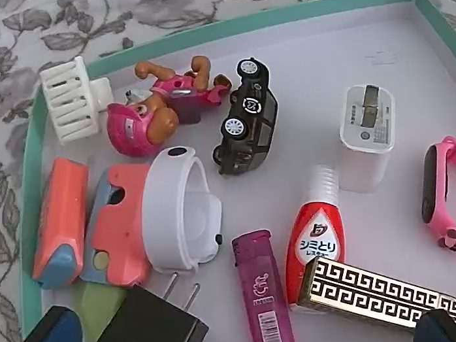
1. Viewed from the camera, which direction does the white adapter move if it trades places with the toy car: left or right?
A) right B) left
B
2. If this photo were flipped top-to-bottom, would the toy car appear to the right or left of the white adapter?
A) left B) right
A
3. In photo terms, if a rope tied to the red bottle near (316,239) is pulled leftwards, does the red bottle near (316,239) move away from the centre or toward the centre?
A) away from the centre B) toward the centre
B
